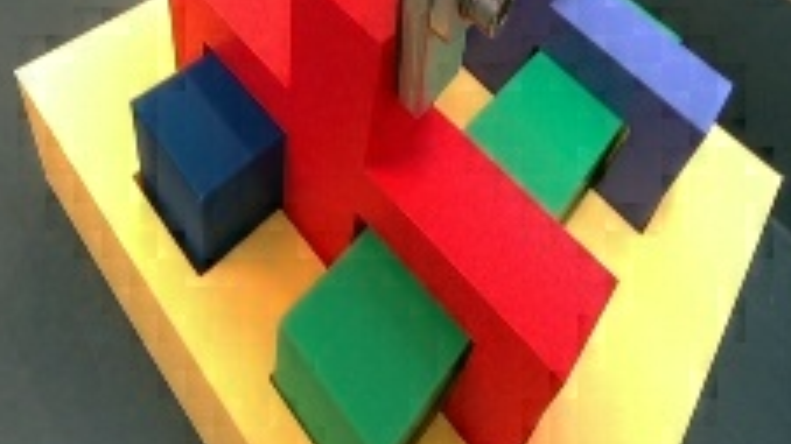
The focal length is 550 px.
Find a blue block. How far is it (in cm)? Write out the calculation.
Location: (211, 159)
Opposite edges: (151, 198), (268, 115)
Size in pixels = sqrt((268 - 151)^2 + (198 - 115)^2) = 143 px
True size ≈ 4.5 cm
Distance from the camera = focal length * true size / size in pixels = 550 * 4.5 / 143 = 17.3 cm
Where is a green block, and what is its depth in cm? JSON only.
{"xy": [369, 358], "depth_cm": 13.9}
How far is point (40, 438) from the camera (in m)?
0.19
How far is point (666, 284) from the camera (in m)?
0.20
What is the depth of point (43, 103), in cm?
19.7
